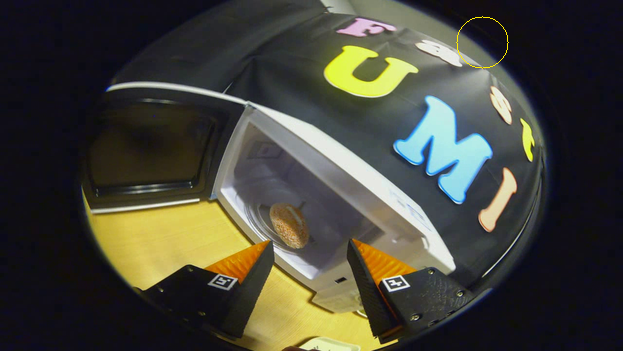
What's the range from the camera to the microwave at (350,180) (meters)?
0.166
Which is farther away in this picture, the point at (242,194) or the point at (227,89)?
point at (227,89)
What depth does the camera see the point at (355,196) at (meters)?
0.165
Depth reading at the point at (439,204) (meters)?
0.377
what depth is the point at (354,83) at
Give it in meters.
0.414
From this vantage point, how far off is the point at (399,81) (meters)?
0.364
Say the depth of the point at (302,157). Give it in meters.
0.194
